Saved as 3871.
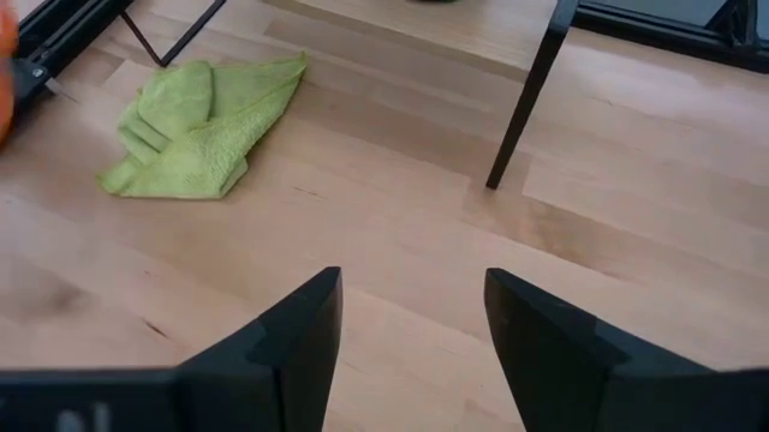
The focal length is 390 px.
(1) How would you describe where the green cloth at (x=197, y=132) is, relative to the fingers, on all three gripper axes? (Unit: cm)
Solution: 19.0 centimeters left, 0.1 centimeters up, 27.7 centimeters forward
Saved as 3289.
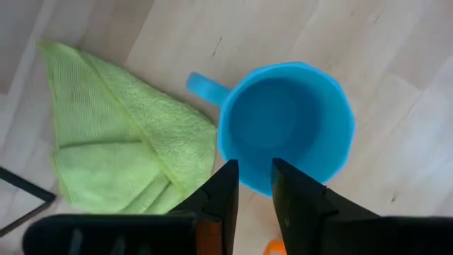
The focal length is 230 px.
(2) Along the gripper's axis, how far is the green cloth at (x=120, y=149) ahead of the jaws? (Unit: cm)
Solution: 10.3 centimeters
